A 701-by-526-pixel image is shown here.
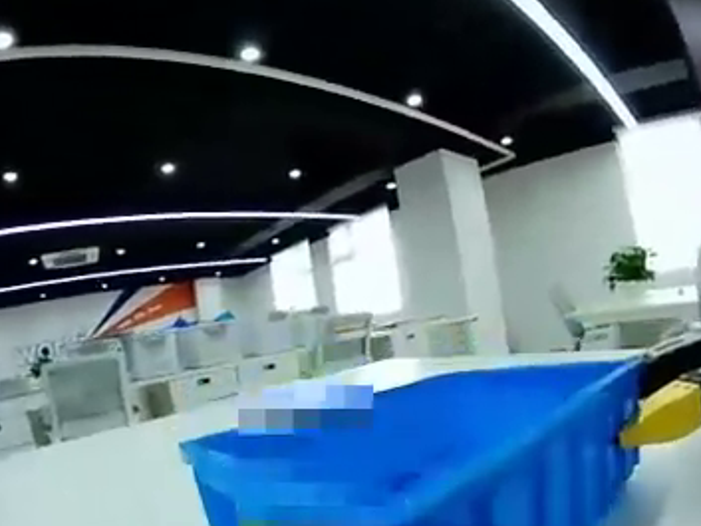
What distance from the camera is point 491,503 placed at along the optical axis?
3.48 inches

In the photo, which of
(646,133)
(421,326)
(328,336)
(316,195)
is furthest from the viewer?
(316,195)

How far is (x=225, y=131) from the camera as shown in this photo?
3.844m

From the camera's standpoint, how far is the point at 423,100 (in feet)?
12.418

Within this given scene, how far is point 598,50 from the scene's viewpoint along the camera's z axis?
9.082 ft

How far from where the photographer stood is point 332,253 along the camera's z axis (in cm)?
661.9

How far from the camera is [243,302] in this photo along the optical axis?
21.830 ft

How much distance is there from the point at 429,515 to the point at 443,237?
4579mm

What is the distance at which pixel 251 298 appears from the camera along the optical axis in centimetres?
663.7

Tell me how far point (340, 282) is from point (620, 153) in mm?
4380

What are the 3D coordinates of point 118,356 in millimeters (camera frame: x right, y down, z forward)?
(-1138, 390, 1768)

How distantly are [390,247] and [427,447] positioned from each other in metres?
5.556

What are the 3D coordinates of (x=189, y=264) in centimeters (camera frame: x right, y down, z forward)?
(-255.9, -5.0, 633.7)

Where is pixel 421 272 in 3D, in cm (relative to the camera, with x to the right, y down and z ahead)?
(81.5, 10.8, 475.1)

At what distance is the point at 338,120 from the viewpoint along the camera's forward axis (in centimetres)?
401.9

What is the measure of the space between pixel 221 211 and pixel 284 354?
364.7 cm

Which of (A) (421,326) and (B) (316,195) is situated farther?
(B) (316,195)

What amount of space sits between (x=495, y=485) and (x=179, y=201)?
18.218 feet

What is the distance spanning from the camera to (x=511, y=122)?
4252 millimetres

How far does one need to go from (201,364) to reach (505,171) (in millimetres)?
4500

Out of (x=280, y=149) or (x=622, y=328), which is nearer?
(x=622, y=328)

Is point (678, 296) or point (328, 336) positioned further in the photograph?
point (328, 336)

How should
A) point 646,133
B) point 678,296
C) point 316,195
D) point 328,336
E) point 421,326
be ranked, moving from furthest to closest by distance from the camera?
point 316,195 > point 646,133 > point 421,326 > point 328,336 > point 678,296
